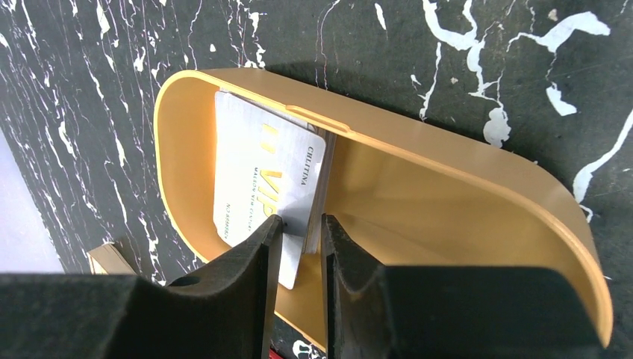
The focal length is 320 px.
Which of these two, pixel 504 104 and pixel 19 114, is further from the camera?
pixel 19 114

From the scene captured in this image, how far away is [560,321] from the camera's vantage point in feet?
0.10

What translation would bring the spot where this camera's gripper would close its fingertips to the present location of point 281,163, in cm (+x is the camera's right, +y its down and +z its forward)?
(-0.8, -2.6, -1.1)

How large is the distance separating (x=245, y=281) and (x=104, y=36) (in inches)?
10.22

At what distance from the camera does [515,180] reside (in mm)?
86

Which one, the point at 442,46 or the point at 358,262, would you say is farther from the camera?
the point at 442,46

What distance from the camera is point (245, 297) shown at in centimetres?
7.4

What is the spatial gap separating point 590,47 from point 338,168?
9.9 centimetres

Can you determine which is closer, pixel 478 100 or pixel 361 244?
pixel 478 100

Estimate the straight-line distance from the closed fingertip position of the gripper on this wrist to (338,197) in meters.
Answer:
0.03

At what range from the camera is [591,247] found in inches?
3.15

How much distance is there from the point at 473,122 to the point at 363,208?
62mm

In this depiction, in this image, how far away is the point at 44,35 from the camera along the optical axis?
303 millimetres

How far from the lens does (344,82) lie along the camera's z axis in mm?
143

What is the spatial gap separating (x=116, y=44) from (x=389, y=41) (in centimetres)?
21.4

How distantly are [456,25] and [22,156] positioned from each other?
0.62 metres

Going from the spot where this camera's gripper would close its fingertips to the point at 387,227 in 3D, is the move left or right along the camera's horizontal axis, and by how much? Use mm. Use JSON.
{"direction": "right", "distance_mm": 41}

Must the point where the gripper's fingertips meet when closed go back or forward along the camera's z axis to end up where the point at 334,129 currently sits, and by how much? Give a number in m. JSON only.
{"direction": "back", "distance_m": 0.048}

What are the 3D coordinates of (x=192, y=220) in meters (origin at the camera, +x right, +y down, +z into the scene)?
(-0.072, 0.021, 0.185)

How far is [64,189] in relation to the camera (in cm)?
42.4

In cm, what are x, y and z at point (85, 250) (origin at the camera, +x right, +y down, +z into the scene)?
(-33.6, 9.9, 46.5)

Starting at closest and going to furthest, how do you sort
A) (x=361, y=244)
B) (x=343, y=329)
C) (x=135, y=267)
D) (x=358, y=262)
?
1. (x=343, y=329)
2. (x=358, y=262)
3. (x=361, y=244)
4. (x=135, y=267)

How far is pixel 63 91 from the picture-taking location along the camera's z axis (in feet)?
1.05

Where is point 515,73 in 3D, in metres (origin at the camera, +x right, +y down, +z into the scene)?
(0.066, -0.036, 0.107)

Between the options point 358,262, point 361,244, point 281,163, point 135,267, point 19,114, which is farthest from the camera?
point 19,114

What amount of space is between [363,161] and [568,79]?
78mm

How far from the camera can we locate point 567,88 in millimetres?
100
